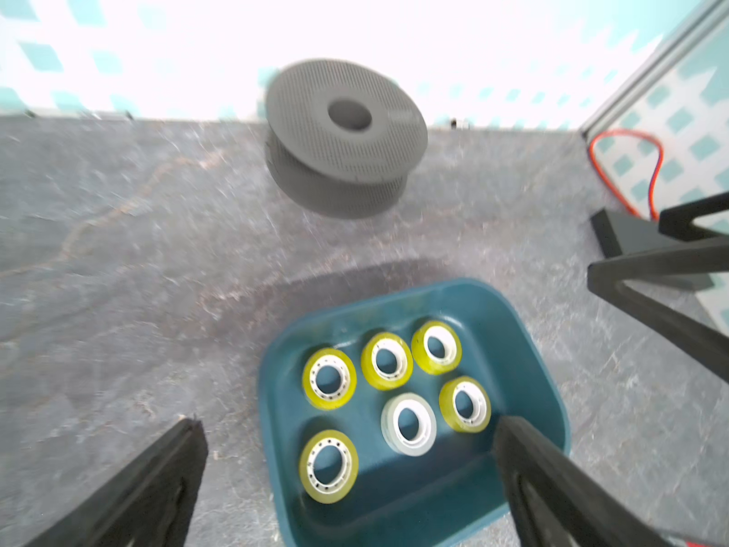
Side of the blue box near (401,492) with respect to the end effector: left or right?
Right, that's it.

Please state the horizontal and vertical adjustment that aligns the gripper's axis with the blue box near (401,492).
Go 0.048 meters right and 0.192 meters down.

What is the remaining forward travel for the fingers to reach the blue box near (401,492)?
Looks like 0.088 meters.

